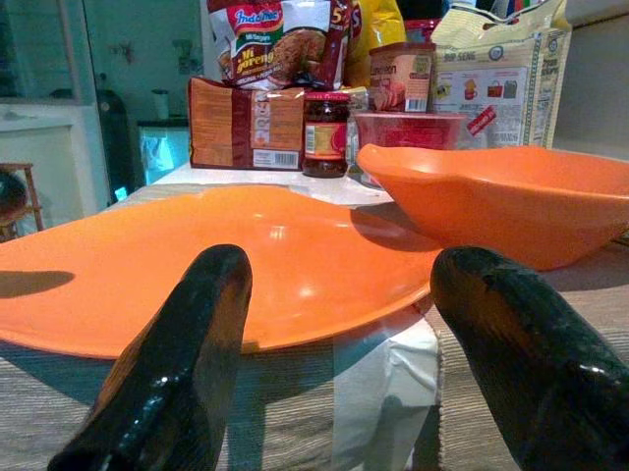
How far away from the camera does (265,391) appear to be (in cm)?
16.4

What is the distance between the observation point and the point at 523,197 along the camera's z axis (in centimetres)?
17.3

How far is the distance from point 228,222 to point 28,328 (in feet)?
0.526

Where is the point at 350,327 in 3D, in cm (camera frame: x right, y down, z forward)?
(1.2, 3.4, 14.4)

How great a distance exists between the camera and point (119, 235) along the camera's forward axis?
0.253m

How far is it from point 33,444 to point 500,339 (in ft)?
0.644

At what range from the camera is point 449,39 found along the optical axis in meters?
0.524

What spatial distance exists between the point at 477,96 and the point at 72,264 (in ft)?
1.584

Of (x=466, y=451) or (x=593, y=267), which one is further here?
(x=593, y=267)

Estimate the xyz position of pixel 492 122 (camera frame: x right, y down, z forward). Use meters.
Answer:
(0.222, -0.139, 0.501)

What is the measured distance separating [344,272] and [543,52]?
1.338 feet

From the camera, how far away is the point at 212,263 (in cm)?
8.8

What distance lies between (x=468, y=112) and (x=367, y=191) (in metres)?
0.188

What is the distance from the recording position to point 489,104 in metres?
0.496

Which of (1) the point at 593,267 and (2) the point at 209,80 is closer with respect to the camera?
(1) the point at 593,267

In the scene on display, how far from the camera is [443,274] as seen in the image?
0.316ft

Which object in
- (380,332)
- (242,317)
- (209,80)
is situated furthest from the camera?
(209,80)

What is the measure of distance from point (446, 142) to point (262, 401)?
359 millimetres

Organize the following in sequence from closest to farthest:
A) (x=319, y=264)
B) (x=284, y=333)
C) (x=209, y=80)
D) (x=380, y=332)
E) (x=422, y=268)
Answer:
(x=284, y=333) → (x=380, y=332) → (x=422, y=268) → (x=319, y=264) → (x=209, y=80)

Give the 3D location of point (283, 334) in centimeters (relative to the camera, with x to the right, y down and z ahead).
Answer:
(-1.2, 3.7, 14.5)

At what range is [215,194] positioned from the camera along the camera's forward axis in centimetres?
33.1

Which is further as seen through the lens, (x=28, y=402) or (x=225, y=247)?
(x=28, y=402)

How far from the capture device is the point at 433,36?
541 mm
